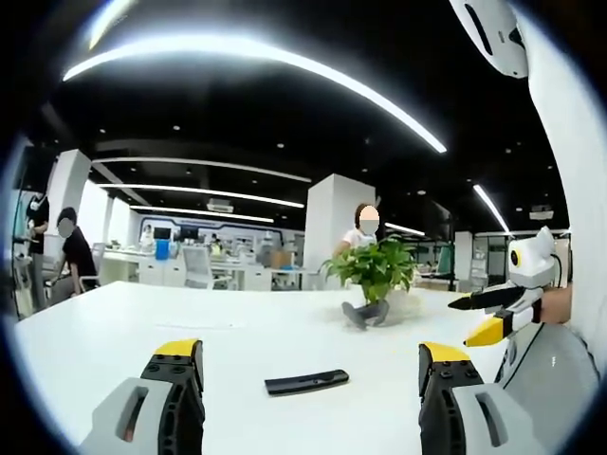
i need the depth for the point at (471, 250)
approximately 4.300m
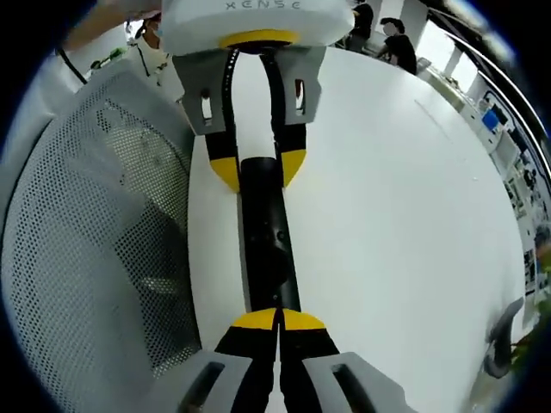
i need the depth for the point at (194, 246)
approximately 0.153m
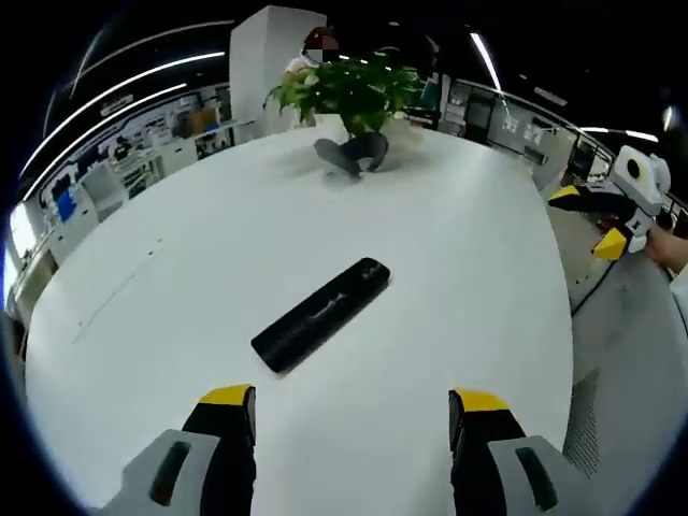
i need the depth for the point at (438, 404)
approximately 0.151m
